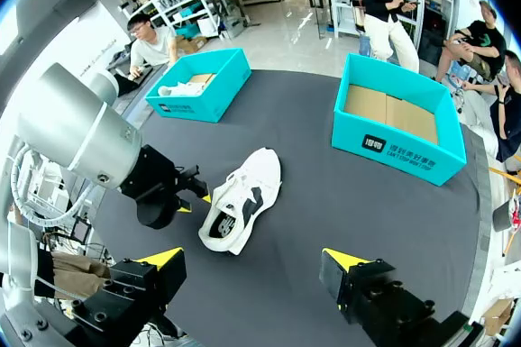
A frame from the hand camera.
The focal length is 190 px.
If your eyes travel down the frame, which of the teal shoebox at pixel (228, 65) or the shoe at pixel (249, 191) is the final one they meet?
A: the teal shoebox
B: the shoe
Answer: B: the shoe
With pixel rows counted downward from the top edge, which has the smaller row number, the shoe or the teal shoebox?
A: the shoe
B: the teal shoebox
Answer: B: the teal shoebox
